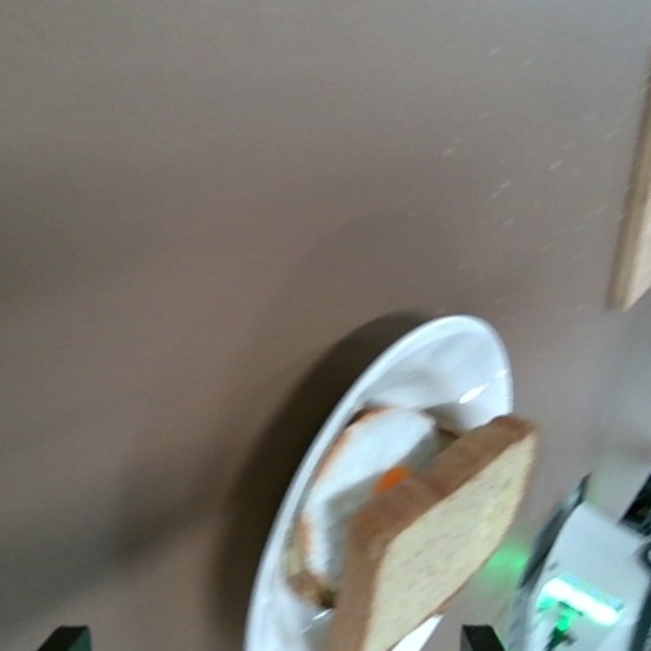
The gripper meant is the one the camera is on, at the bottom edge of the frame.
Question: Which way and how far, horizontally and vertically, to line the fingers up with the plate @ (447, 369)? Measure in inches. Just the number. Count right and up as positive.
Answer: 3.0, 2.4

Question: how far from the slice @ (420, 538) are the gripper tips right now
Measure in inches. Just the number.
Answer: 4.8

